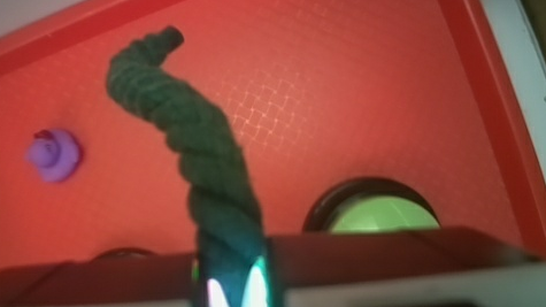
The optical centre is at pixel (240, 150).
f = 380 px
<question>Locate the small purple duck in 3D relative to the camera. Output x, y, z in metres, where the axes are x forward, y right, z down.</question>
<answer>(0.230, -0.113, 0.002)</answer>
